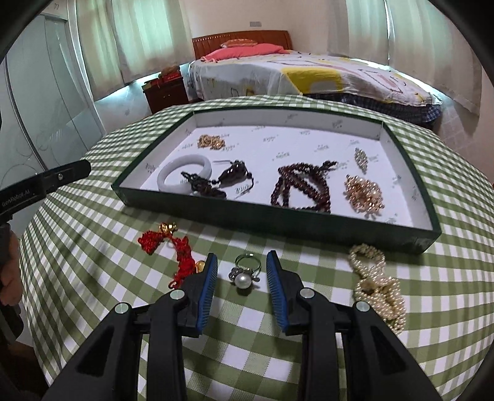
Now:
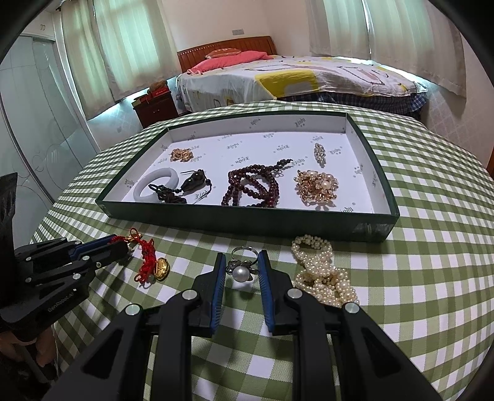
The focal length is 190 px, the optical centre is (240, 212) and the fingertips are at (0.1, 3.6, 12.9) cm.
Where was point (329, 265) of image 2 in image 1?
[384, 275]
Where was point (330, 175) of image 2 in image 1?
[375, 184]
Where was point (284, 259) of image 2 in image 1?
[340, 266]
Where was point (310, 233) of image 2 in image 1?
[367, 242]
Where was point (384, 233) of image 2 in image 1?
[424, 247]
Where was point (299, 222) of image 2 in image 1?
[354, 230]
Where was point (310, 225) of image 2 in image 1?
[364, 234]
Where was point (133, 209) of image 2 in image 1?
[158, 199]
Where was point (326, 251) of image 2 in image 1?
[380, 261]
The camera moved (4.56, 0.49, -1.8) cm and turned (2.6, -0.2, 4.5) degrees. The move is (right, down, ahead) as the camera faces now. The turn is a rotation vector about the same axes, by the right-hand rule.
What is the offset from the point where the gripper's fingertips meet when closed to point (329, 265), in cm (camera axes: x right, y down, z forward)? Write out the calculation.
In image 1: (384, 275)
Lens distortion: too large to triangulate
Depth: about 11.5 cm
Right of the camera: about 6.0 cm
Down from the camera: about 3.6 cm
Offset = (right, down, depth) - fingertips = (6.0, 3.6, 11.5) - (0.1, 3.6, 12.9) = (5.9, 0.0, -1.4) cm
Between the fingers? no
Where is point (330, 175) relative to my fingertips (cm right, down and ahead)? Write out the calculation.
In image 1: (375, 184)
Lens distortion: too large to triangulate
Depth: about 17.7 cm
Right of the camera: about 9.2 cm
Down from the camera: about -3.8 cm
Offset = (right, down, depth) - fingertips = (9.2, -3.8, 17.7) - (0.1, 3.6, 12.9) = (9.1, -7.4, 4.8) cm
Between the fingers? no
